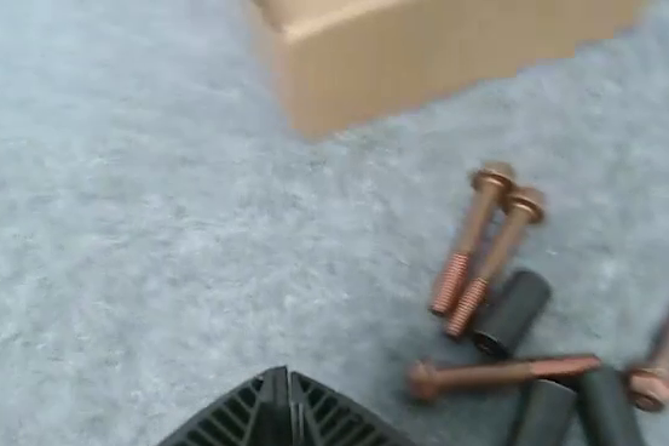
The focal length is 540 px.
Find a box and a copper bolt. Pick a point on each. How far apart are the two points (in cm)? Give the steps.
Box: pixel (351, 61), depth ≈ 23.3 cm
Copper bolt: pixel (494, 181), depth ≈ 24.0 cm
Offset across the image ≈ 8.0 cm
Depth offset = 24.0 - 23.3 = 0.7 cm
Distance = sqrt(offset across the image^2 + depth offset^2) = sqrt(8.0^2 + 0.7^2) = 8.0 cm
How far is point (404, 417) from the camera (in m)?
0.22
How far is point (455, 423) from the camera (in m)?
0.21
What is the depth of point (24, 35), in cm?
34.2
